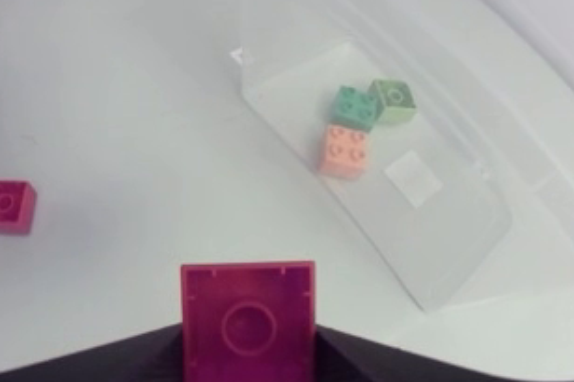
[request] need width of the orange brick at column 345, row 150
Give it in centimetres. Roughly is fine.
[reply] 3 cm
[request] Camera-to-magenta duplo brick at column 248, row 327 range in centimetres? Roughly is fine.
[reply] 10 cm
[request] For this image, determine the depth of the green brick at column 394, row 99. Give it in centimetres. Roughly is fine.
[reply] 32 cm
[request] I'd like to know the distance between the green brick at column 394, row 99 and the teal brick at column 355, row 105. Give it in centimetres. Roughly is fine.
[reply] 4 cm
